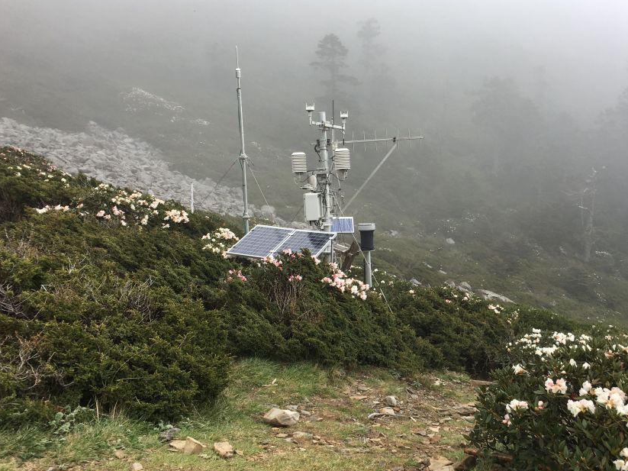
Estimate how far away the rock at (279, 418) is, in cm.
501.2
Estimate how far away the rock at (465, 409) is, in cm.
668.6
